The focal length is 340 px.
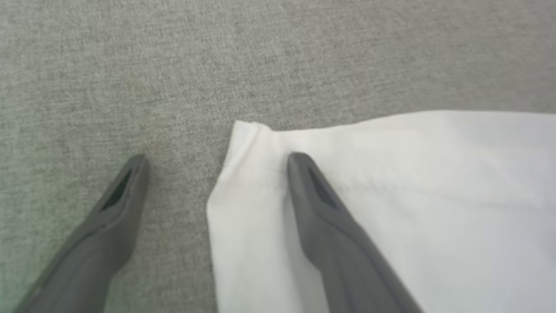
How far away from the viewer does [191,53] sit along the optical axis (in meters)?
0.122

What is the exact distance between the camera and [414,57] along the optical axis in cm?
14.4

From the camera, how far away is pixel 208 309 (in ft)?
0.323

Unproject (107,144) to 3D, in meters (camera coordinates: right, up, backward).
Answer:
(-0.056, 0.004, -0.104)

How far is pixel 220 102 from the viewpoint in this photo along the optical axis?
119mm

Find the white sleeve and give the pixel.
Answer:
(432, 223)

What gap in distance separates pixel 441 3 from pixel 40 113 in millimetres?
168

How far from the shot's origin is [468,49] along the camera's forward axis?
15.2 cm

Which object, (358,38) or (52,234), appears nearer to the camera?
(52,234)

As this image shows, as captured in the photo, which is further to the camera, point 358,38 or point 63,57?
point 358,38

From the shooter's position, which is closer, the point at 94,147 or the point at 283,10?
the point at 94,147

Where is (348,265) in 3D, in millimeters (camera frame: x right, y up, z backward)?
(15, -23, -77)

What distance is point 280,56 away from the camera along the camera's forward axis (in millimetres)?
130

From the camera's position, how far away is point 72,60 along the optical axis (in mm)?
110

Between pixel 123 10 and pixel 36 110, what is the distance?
0.166 ft

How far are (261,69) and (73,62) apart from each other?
0.068m

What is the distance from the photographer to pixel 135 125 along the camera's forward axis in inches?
4.26

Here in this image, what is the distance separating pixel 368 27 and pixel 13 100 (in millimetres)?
137
